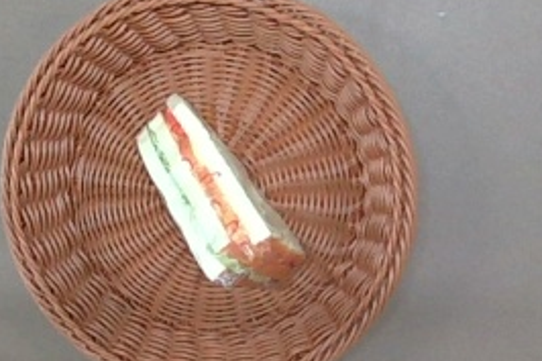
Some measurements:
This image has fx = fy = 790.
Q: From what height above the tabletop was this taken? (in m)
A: Around 0.605 m.
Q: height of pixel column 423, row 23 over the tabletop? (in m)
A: Around 0.000 m.
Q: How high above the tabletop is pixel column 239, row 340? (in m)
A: Around 0.020 m.
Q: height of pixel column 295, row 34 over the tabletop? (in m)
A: Around 0.045 m.
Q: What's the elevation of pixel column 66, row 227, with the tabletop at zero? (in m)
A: Around 0.017 m.
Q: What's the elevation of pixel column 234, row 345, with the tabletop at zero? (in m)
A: Around 0.022 m.
